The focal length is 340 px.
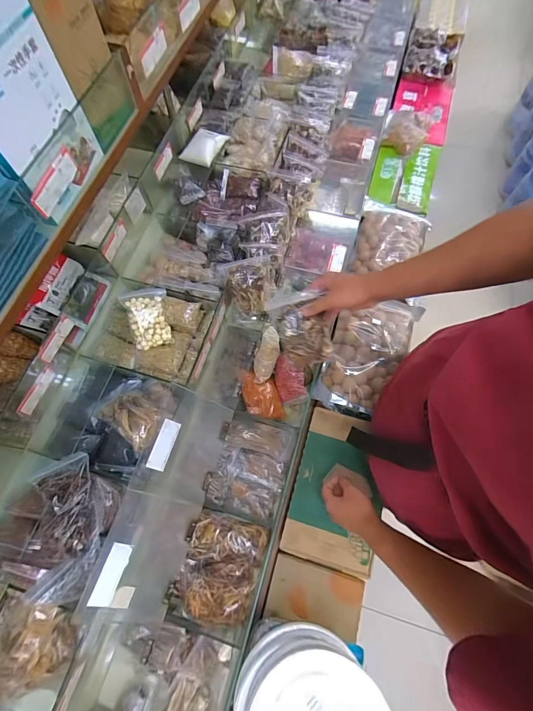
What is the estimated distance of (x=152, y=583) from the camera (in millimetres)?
730

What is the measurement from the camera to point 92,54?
45.4 centimetres

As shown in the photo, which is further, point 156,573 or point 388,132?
point 388,132

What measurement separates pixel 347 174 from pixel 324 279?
25.20 inches

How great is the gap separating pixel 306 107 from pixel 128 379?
2.912 ft

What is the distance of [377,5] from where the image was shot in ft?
4.25

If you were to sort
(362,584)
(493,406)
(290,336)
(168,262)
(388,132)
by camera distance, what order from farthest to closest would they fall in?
(388,132)
(168,262)
(362,584)
(290,336)
(493,406)

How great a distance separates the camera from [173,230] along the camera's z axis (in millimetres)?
901

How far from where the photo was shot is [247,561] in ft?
2.31

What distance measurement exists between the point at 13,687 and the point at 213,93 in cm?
138.6

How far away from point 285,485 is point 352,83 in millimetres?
1331

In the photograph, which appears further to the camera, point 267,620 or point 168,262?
point 168,262

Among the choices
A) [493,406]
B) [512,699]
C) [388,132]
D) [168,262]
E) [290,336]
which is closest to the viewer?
[512,699]

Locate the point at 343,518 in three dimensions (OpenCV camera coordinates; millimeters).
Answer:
(132, 280, 582)

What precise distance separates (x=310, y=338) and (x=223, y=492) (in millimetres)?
395

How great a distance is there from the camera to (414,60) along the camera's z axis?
1.22m

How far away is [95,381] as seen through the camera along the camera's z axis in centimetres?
72.3

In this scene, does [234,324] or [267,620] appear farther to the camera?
[234,324]

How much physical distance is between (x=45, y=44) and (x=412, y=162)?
3.437 feet

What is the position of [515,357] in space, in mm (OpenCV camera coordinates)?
(221, 2, 301)

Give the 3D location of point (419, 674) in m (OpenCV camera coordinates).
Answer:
(0.514, 1.071, 1.135)

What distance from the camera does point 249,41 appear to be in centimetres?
115.1

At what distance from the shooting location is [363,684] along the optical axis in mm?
523
